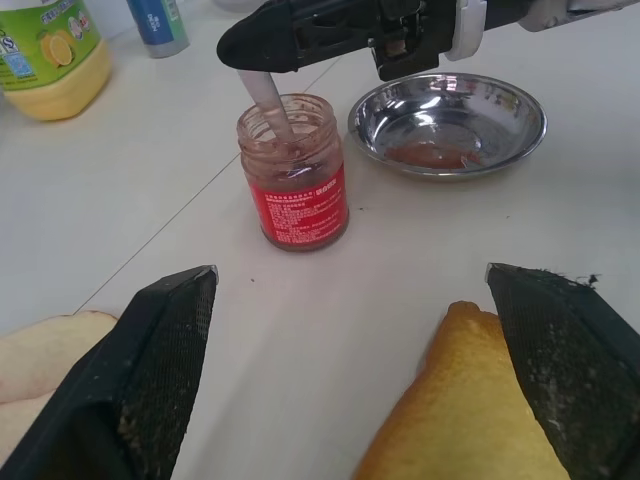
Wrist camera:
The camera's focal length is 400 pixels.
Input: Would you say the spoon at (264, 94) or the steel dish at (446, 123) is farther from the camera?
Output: the steel dish
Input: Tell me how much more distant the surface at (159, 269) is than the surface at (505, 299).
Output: approximately 0.175m
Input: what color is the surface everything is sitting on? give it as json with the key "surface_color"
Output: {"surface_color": "white"}
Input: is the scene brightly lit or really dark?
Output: brightly lit
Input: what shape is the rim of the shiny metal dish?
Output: the rim of the metal dish is round.
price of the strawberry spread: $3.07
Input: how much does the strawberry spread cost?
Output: $3.07
